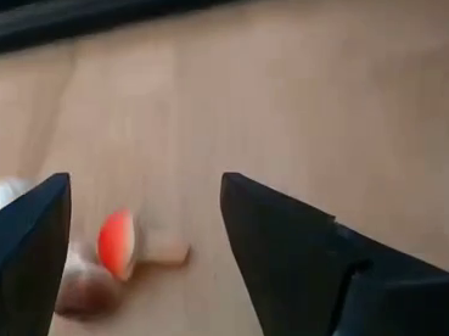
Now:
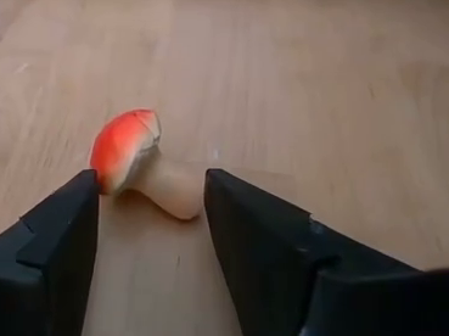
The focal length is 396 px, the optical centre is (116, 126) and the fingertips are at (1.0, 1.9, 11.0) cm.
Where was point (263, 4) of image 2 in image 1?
[248, 31]
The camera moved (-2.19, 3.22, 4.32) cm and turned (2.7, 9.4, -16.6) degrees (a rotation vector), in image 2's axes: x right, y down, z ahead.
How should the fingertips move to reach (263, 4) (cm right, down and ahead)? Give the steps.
Same point in image 1: (248, 31)
Lens distortion: small
Corrected for the turn = (248, 31) rotated by (-2.7, -9.4, 16.6) degrees = (197, 84)
Disparity in y = 84 − 4 = 80 px
Pixels from centre = 84 − 126 = -42 px
Depth = (focal length × move down − pixels from centre × move ahead) ÷ disparity = (396 × 3.22 − (-42) × 4.32) ÷ 80 = (1275.12 − (-181.44)) ÷ 80 = 1456.56 ÷ 80 = 18.2 cm
Right of the camera = (x − centre x) × depth ÷ focal length = (263 − 116) × 18.2 ÷ 396 = 6.8 cm
Down from the camera = (y − centre y) × depth ÷ focal length = (4 − 126) × 18.2 ÷ 396 = -5.6 cm
Offset = (right, down, depth) − fingertips = (6.8, -5.6, 18.2) − (1.0, 1.9, 11.0) = (5.8, -7.5, 7.2) cm
Between the fingers? no
